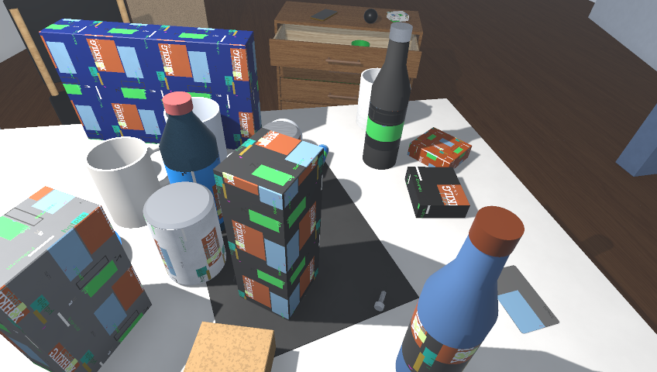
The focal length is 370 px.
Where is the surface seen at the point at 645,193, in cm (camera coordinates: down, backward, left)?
(4.0, -204.9, -174.1)

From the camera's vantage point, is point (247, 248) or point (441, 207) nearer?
point (247, 248)

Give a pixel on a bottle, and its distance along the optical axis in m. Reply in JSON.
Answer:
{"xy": [461, 297], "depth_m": 0.273}

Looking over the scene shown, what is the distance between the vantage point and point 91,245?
0.33 m

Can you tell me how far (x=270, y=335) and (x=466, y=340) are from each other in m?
0.19

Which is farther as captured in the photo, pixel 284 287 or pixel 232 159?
pixel 284 287

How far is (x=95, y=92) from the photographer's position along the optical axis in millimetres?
607

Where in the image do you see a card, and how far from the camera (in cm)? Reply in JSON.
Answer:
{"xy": [523, 301], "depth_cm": 46.2}

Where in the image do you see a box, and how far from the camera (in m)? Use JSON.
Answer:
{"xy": [149, 67], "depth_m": 0.573}

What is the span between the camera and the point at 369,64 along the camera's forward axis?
5.525 ft

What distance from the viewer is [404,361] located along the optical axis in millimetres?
365

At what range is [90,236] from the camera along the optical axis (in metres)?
0.33

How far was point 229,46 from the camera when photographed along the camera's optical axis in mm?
543

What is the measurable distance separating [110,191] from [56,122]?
2346 millimetres

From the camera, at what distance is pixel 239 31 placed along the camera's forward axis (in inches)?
22.85

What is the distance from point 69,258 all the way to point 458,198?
479 mm

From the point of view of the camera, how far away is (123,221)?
1.684 feet

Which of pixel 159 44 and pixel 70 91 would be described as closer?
pixel 159 44

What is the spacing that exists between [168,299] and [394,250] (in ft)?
0.96

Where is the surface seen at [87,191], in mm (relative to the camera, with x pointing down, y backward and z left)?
(9, -573, 370)
